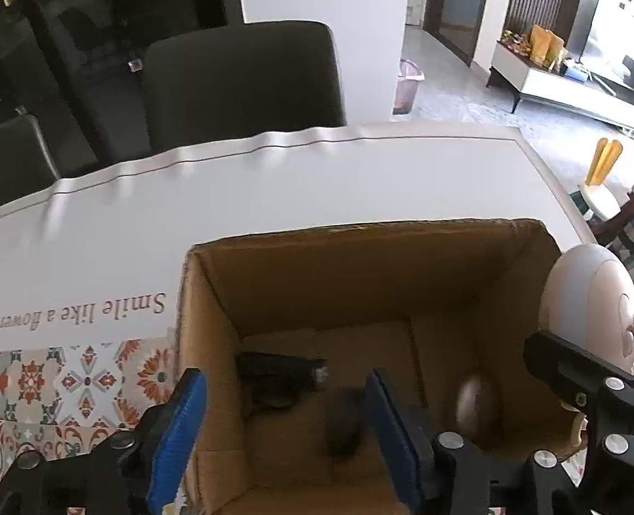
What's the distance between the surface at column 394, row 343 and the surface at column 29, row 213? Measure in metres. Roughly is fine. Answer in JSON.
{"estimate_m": 0.58}
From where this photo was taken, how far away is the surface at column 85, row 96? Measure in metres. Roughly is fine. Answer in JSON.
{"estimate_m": 1.11}
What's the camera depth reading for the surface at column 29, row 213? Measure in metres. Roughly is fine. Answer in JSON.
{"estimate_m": 0.41}
